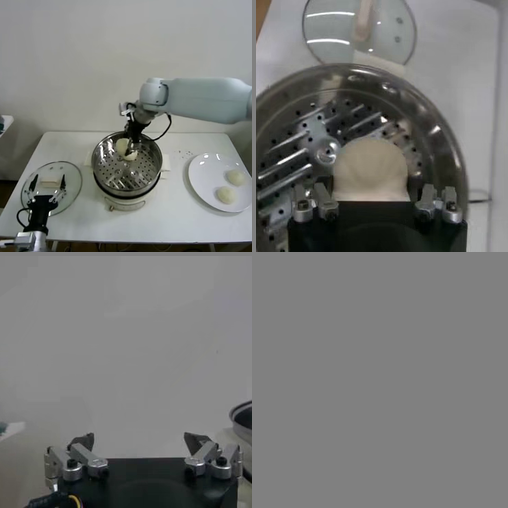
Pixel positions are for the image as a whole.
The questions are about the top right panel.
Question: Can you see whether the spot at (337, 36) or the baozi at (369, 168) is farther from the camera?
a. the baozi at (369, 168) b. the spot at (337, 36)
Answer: b

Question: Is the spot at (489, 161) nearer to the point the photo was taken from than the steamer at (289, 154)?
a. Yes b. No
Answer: b

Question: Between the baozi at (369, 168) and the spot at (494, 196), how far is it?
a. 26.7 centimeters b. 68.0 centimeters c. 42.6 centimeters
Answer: c

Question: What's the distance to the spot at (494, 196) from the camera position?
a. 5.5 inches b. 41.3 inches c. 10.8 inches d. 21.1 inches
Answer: d

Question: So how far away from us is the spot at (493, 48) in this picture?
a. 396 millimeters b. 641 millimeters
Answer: b

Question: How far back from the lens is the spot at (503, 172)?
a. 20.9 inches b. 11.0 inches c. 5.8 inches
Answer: a

